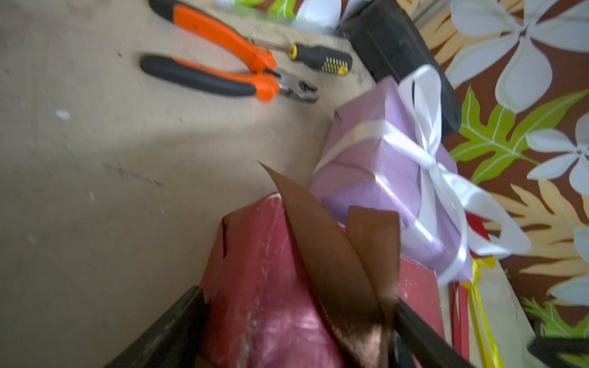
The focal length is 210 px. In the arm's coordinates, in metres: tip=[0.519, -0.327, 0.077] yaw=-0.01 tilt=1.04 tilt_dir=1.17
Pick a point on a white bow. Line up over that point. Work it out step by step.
White bow: pixel (461, 196)
Where the gripper would land: (293, 298)
Error right in the image ≈ 0.143 m
Error up in the image ≈ 0.067 m
Image right, in the arm's axes = (cos(yaw), sin(yaw)) = (cos(-0.01), sin(-0.01)) = (1.000, -0.010)
Image up, in the arm's axes = (-sin(yaw), cos(yaw)) = (0.010, 1.000)
Move = error right · image right + error up · image up = 0.143 · (1.000, -0.010) + 0.067 · (0.010, 1.000) = (0.144, 0.066) m
Target = tip + move = (0.519, -0.327) + (0.144, 0.066) = (0.663, -0.261) m
Distance to move = √(0.144² + 0.066²) = 0.158 m
Already lined up (within 0.02 m)? 0.158 ≥ 0.02, so no
